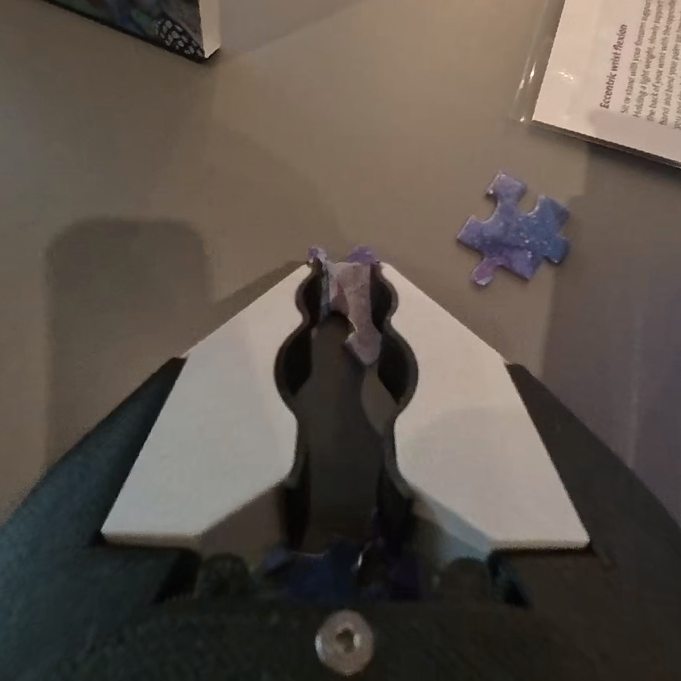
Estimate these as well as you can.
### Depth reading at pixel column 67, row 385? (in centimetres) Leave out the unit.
14.8

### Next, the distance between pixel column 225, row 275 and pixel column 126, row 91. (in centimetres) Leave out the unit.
8.0

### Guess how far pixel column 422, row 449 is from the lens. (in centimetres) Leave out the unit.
7.7

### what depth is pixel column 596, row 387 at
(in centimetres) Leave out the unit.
14.8

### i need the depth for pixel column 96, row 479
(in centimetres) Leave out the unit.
7.3

